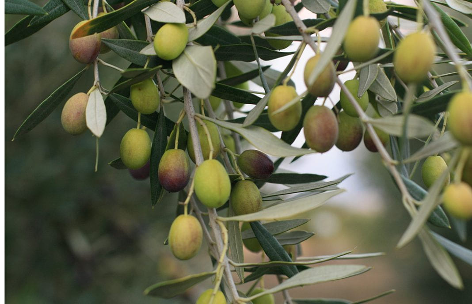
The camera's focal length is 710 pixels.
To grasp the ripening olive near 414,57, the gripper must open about 1.9 cm.
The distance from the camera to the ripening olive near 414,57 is 26.2 cm.
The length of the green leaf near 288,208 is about 5.3 cm.
